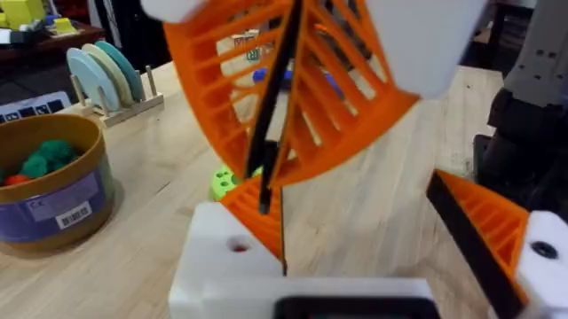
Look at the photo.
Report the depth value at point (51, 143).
around 0.373 meters
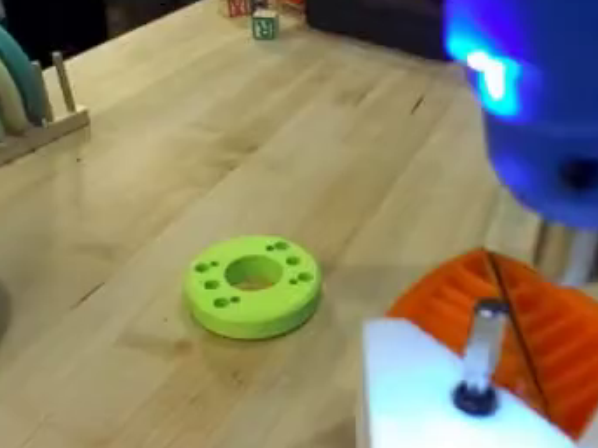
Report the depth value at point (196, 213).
around 0.513 meters
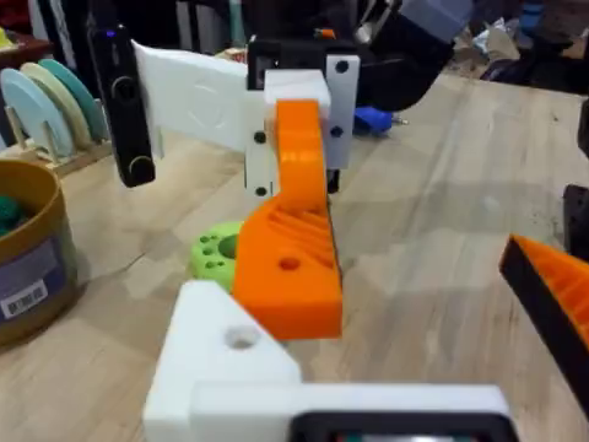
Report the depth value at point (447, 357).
around 0.343 meters
